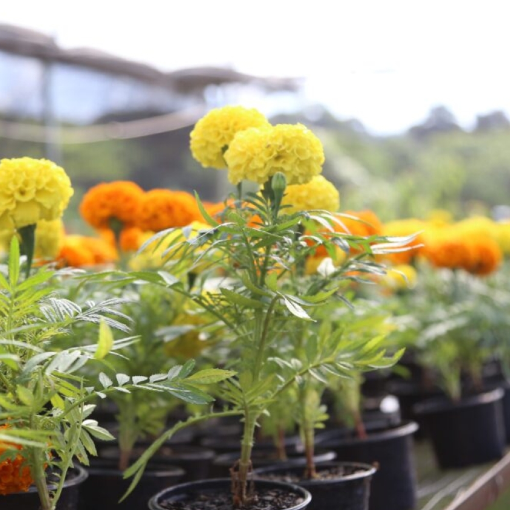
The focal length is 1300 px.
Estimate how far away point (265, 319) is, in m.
1.103
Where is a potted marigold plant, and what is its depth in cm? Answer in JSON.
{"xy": [260, 375], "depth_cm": 116.5}
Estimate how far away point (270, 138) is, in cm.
111.3
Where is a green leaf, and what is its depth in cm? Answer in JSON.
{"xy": [210, 376], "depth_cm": 101.9}
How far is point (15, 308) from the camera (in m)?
0.969
